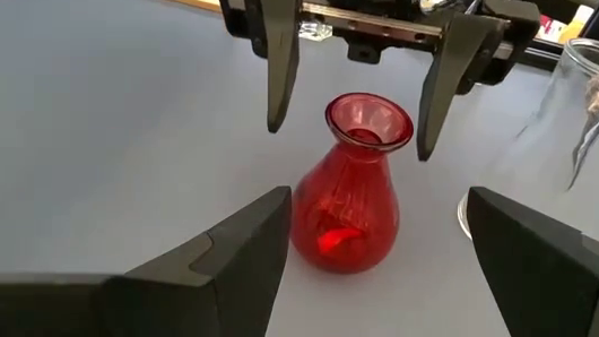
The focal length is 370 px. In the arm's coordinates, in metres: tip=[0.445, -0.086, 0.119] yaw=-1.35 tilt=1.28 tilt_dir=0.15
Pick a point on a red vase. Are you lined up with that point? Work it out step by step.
Red vase: pixel (345, 222)
Spot straight below the gripper: below the image
Gap right in the image ≈ 0.004 m
Gap up in the image ≈ 0.045 m
Image right, in the arm's axes = (cos(yaw), sin(yaw)) = (cos(-1.35), sin(-1.35)) = (0.219, -0.976)
Image up, in the arm's axes = (-sin(yaw), cos(yaw)) = (0.976, 0.219)
Move = gap right * image right + gap up * image up = 0.004 * (0.219, -0.976) + 0.045 * (0.976, 0.219) = (0.045, 0.006) m
New position = tip + move = (0.445, -0.086) + (0.045, 0.006) = (0.490, -0.080) m
Distance to move = sqrt(0.045^2 + 0.006^2) = 0.045 m
Lined up (within 0.02 m)? 0.045 >= 0.02, so no
